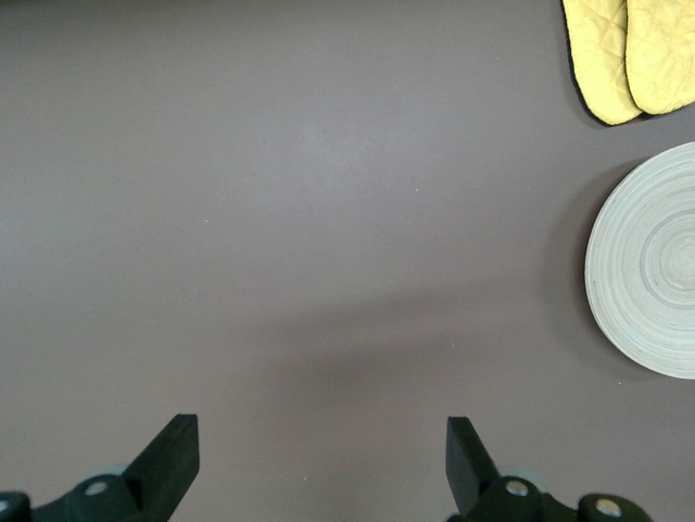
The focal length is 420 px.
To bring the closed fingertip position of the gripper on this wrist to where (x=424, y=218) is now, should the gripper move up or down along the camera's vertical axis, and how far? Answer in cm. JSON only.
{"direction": "up", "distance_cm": 12.5}

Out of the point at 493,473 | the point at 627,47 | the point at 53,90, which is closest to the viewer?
the point at 493,473

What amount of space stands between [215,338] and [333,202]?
9.64 inches

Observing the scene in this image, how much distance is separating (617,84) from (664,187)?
14.1cm

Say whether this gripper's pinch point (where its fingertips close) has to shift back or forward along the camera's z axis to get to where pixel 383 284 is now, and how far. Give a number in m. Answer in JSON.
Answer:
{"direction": "forward", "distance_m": 0.398}

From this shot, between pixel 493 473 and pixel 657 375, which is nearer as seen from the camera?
pixel 493 473

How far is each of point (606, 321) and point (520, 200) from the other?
0.626 ft

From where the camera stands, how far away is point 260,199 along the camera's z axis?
1.803 ft

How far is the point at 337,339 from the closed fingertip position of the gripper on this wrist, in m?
0.409

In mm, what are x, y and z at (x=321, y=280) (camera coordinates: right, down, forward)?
(-38, 19, 561)

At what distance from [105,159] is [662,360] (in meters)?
0.784

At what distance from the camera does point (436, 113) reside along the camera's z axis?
536 millimetres

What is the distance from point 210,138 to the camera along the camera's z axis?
1.780 ft

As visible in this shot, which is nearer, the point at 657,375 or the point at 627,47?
the point at 627,47

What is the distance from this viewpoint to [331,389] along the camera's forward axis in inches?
22.88

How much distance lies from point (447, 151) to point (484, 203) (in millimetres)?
83

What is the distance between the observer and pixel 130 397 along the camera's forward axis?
0.588 meters

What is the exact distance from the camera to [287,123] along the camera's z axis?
539 mm

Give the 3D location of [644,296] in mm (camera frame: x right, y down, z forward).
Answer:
(383, 40, 545)

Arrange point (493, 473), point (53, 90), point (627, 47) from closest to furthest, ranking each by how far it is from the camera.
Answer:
point (493, 473)
point (627, 47)
point (53, 90)

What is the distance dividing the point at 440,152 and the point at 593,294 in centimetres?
26.6

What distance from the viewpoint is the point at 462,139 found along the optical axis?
540 mm

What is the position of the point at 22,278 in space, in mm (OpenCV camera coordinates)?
(-449, 18, 570)

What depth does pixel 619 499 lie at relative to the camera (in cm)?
9.6

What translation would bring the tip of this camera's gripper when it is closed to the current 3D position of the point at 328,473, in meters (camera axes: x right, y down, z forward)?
(-0.022, 0.234, 0.433)

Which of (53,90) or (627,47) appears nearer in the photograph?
(627,47)

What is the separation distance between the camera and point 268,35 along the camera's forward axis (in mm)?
527
